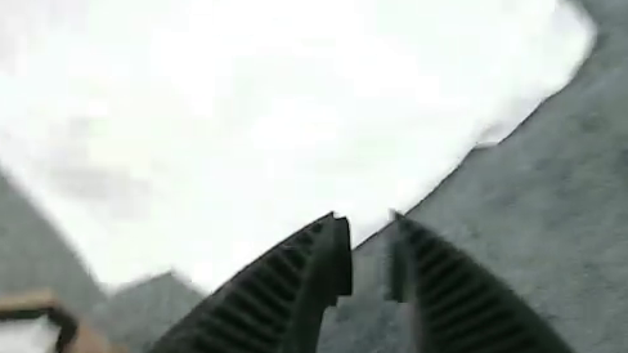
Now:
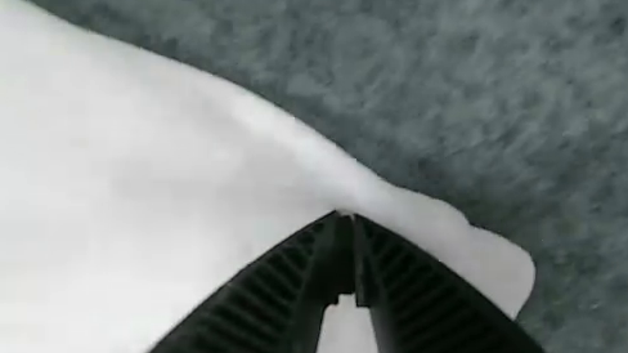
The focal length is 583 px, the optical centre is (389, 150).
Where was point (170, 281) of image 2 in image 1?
out of view
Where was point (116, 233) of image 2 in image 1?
out of view
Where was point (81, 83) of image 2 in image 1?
out of view
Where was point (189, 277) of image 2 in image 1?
out of view
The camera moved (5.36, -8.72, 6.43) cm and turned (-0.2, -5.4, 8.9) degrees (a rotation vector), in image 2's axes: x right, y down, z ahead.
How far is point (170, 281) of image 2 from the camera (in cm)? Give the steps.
Match in image 1: out of view, so can't triangulate
Depth by eye ≈ 12.3 cm
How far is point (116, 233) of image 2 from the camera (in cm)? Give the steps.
Match in image 1: out of view, so can't triangulate
Depth by eye ≈ 11.9 cm
